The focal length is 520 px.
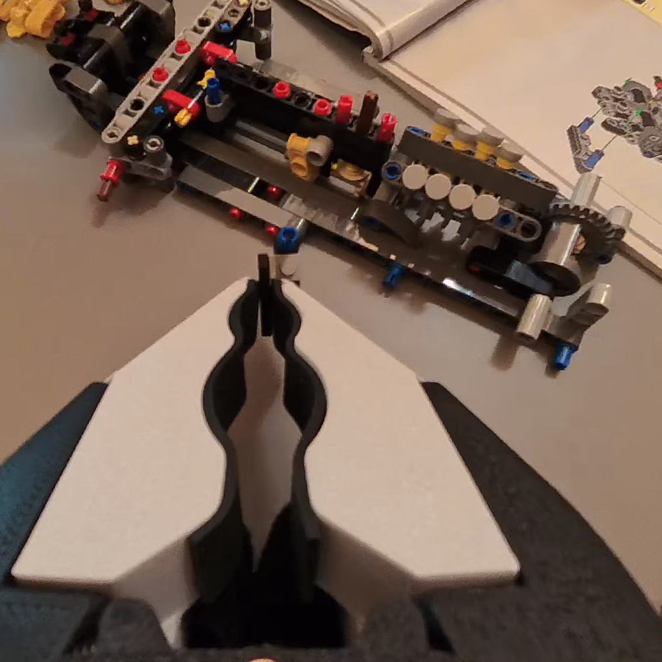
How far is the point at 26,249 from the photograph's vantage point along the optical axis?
0.599ft

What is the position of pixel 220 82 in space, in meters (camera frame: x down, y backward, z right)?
(-0.092, -0.189, -0.043)

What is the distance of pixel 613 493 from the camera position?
0.177 m

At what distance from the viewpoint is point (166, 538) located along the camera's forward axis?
66mm

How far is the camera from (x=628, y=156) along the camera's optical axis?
233mm

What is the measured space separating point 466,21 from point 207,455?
0.256 meters

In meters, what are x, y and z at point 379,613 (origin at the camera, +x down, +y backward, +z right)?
(0.033, -0.060, 0.005)

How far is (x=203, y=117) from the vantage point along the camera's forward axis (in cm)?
20.3

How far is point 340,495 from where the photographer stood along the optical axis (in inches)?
2.93

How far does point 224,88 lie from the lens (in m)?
0.190

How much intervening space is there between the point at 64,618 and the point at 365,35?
0.812 feet

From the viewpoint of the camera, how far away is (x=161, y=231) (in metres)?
0.194

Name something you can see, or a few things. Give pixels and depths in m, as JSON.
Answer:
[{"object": "blue pin", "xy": [287, 236], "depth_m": 0.192}, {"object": "half-built chassis", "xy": [328, 156], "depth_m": 0.199}]
